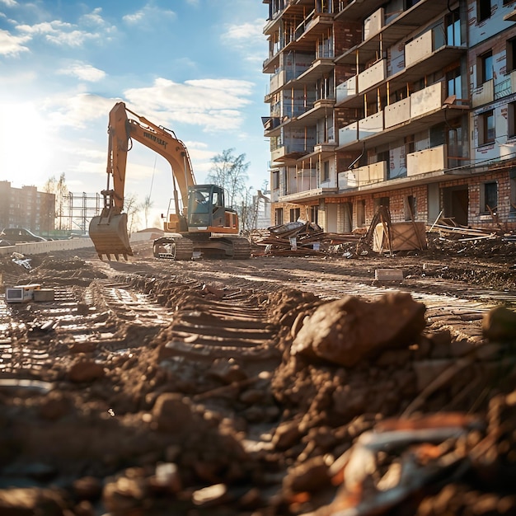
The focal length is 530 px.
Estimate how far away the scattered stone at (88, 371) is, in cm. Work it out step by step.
Opposite edges: (67, 372), (105, 372)
Physical size ≈ 31.4 cm
Apparent size = 105 - 67 = 38 px
Distance from the camera = focal length · physical size / apparent size = 530 · 31.4 / 38 = 437.9 cm
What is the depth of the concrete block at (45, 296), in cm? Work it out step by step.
Opposite edges: (32, 295), (54, 295)
Physical size ≈ 40.0 cm
Apparent size = 54 - 32 = 22 px
Distance from the camera = focal length · physical size / apparent size = 530 · 40.0 / 22 = 963.6 cm
